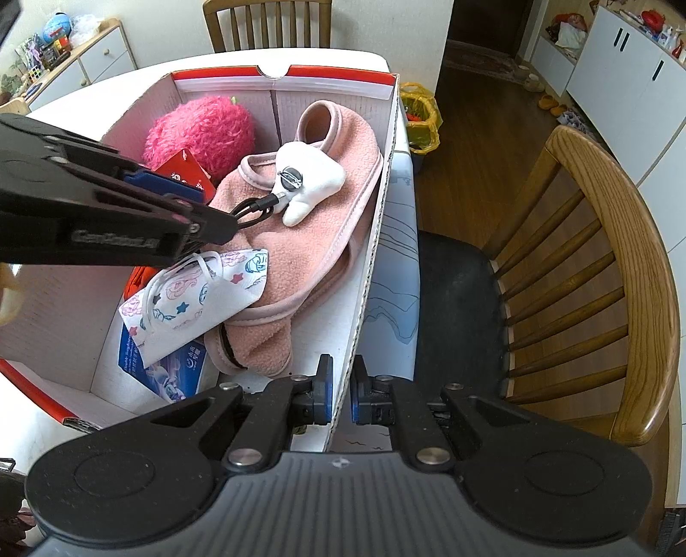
### Which of these two is further from the camera: the blue printed packet located at 166,369, the pink fleece garment located at 308,240? Reply in plain English.
Looks like the pink fleece garment.

### Tell me the distance from the camera to the patterned face mask located at 201,300. Reply in plain English.
Approximately 165 millimeters.

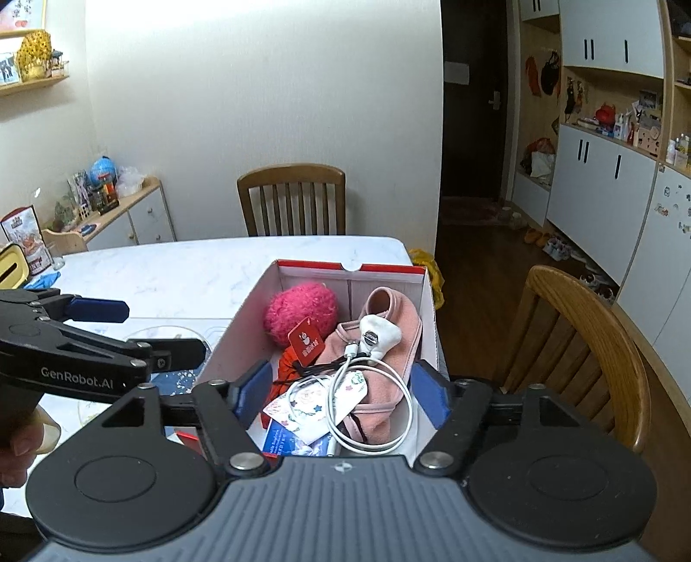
### Which of these two is further from the camera: the pink slipper located at 404,333, the point at 390,402? Reply in plain English.
Looks like the pink slipper located at 404,333.

### Tell me the distance from the camera to the open shoebox located at 429,320. Reply in plain English.
Approximately 345 millimeters.

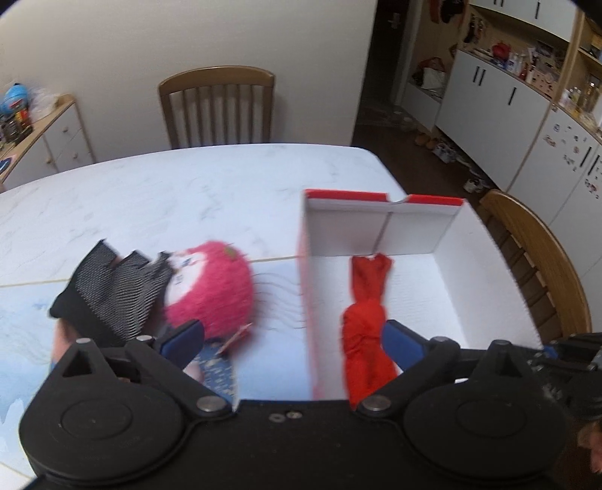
### Which of these two is further from the camera: the point at 162,238, the point at 517,263? Reply in plain English.
Looks like the point at 517,263.

### Tell me the distance from the camera to the white marble-patterned table located at 188,196. Reply in plain English.
Approximately 438 millimeters.

